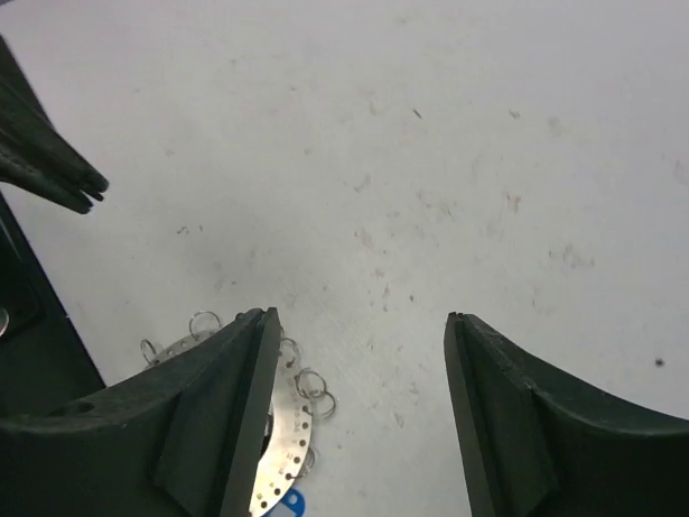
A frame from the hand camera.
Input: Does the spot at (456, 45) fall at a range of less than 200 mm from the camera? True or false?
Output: False
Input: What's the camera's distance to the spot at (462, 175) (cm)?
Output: That's 42.9 cm.
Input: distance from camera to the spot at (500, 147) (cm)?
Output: Somewhere near 44.0 cm.
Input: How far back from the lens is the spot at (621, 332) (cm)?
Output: Approximately 36.5 cm.
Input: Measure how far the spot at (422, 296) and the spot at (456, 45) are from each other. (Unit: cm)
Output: Close to 27.8 cm.
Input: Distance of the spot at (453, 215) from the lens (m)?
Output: About 0.412 m.
